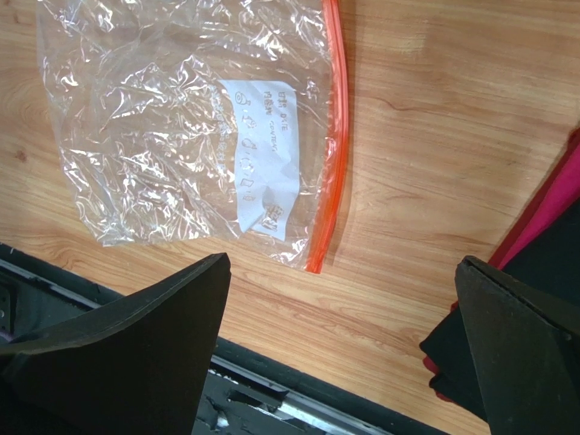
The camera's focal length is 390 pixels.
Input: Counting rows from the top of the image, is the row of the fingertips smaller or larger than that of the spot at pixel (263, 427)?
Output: The row number is smaller for the fingertips.
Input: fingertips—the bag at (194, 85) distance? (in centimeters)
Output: Close to 26.9 centimeters.
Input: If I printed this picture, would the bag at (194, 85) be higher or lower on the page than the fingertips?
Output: The bag at (194, 85) is higher in the picture.
